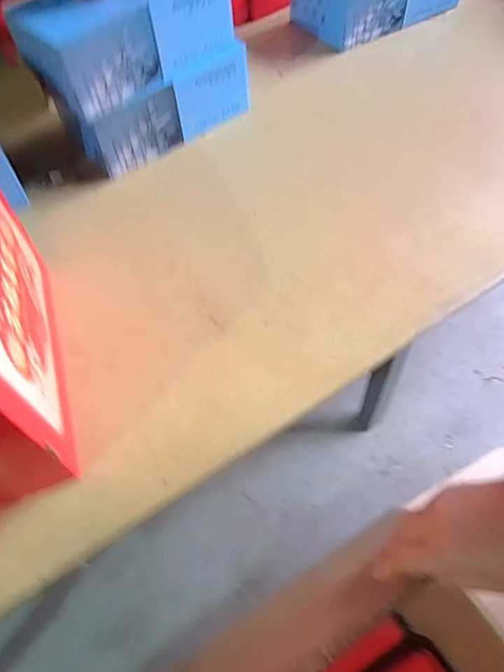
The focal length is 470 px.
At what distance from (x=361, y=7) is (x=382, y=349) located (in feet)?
2.394

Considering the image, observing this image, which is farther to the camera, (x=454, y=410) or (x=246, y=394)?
(x=454, y=410)

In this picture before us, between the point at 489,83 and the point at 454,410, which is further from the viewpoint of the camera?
the point at 454,410

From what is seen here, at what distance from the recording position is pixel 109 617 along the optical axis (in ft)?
3.251

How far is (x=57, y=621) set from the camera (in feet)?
3.238

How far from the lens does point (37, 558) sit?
44.8 cm

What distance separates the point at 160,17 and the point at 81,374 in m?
0.523

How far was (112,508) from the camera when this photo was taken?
47.7cm

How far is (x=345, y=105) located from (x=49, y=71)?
462 mm

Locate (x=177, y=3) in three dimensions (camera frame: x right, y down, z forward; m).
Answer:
(-0.109, -0.483, 0.672)

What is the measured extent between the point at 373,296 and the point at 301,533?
28.14 inches

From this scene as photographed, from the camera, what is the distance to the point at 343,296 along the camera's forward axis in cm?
60.4

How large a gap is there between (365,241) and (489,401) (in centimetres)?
79.8

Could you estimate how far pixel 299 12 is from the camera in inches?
39.50

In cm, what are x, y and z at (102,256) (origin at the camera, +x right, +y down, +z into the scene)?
(-22.0, -11.6, 67.5)

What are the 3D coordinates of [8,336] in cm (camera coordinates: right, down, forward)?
(-22.5, 0.0, 41.8)

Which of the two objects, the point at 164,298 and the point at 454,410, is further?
the point at 454,410

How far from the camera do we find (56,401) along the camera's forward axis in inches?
19.18

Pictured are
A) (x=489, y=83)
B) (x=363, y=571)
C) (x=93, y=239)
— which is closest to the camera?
(x=363, y=571)

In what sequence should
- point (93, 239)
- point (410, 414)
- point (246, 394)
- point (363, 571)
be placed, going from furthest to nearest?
1. point (410, 414)
2. point (93, 239)
3. point (246, 394)
4. point (363, 571)

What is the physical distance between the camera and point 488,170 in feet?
2.374

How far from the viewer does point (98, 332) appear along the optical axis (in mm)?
607

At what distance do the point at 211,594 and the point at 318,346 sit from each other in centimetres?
72.6
